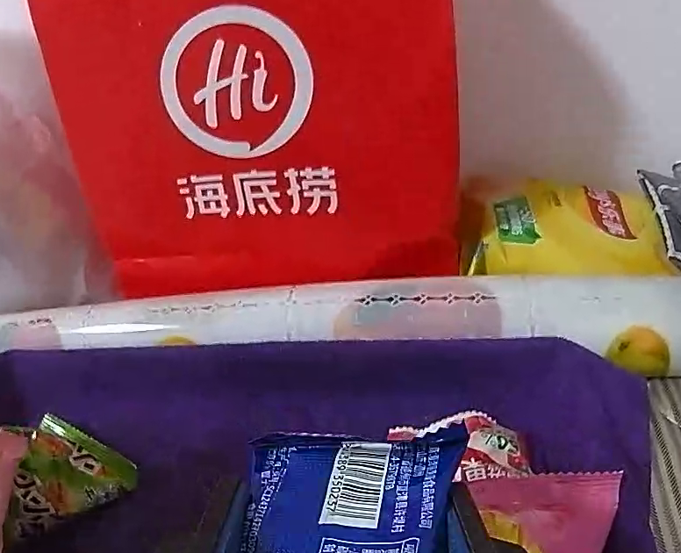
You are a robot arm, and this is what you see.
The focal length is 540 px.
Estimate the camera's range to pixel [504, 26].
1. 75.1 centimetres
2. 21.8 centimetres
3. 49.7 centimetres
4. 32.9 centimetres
4

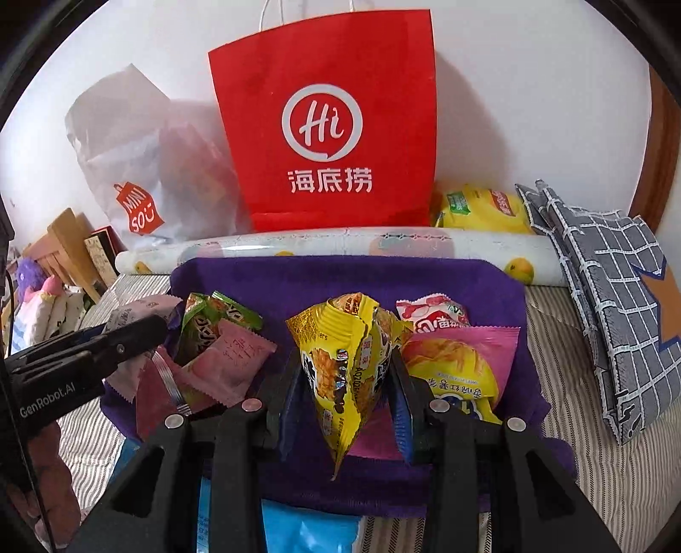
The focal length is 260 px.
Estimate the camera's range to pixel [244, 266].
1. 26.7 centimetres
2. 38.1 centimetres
1

